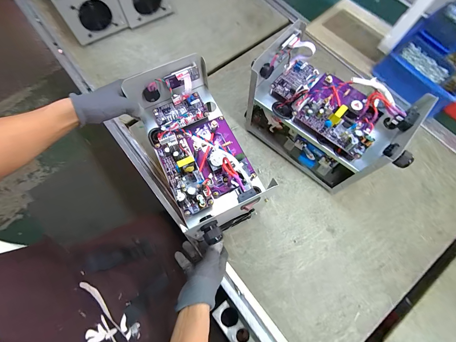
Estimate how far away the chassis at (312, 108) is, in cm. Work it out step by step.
Edges: (251, 70), (412, 161)
Physical span ≈ 39.4 cm
Span in pixels = √((412 - 251)² + (161 - 70)²) = 185 px
Focal length ≈ 230 px
Distance from the camera = focal length · physical span / span in pixels = 230 · 39.4 / 185 = 49.0 cm
